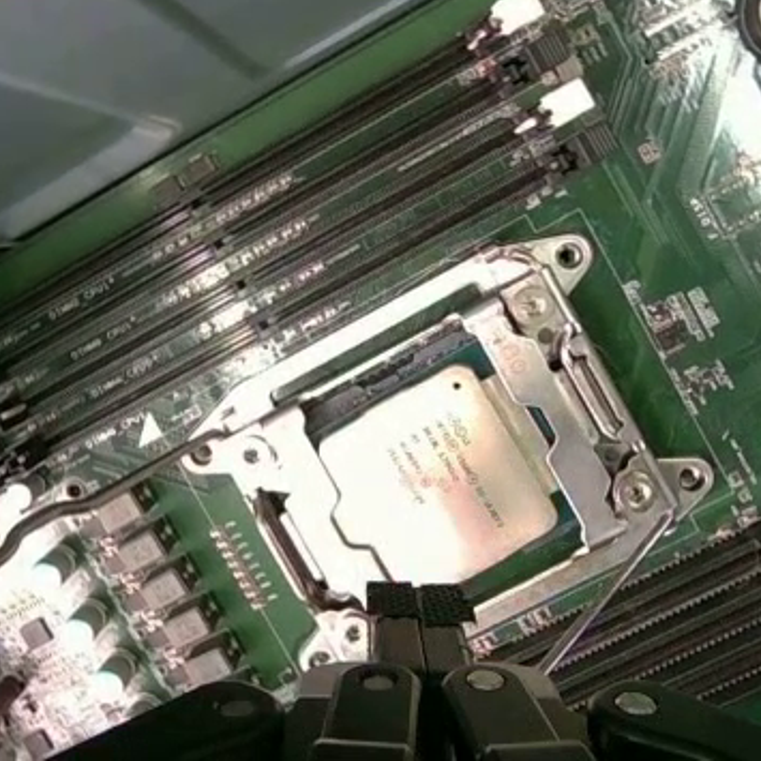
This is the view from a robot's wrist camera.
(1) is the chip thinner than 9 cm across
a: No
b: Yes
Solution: b
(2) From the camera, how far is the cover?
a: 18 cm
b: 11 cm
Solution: a
